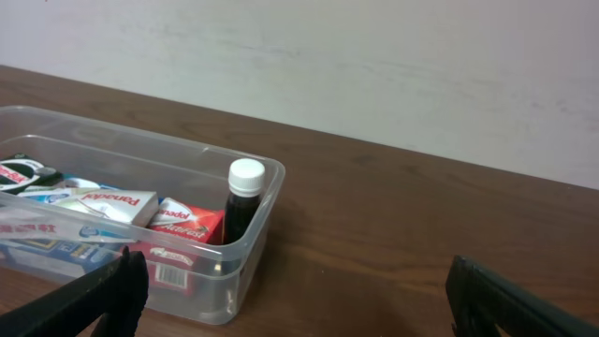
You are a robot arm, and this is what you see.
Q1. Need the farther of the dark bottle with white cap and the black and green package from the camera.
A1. black and green package

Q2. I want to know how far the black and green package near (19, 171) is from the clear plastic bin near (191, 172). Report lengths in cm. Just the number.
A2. 17.1

